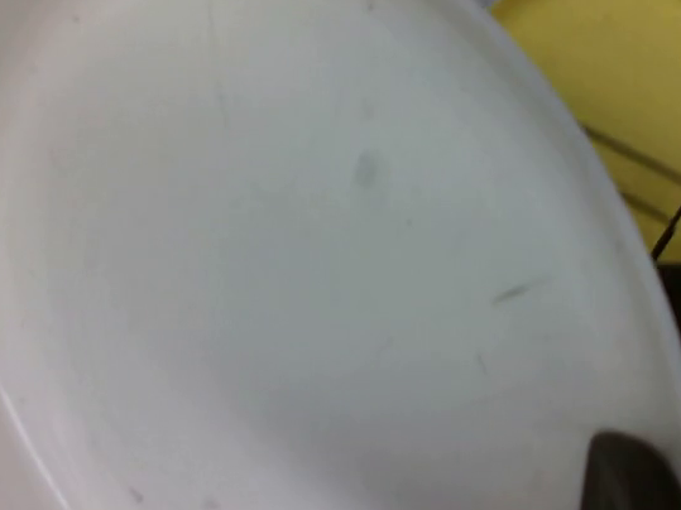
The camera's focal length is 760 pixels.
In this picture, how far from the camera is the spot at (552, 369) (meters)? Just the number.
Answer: 0.137
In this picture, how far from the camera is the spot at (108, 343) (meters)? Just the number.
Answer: 0.205
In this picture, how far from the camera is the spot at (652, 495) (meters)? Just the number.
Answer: 0.092
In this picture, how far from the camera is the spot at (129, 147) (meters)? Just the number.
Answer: 0.180
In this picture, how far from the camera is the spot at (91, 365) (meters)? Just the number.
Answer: 0.211
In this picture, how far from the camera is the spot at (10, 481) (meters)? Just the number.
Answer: 0.224
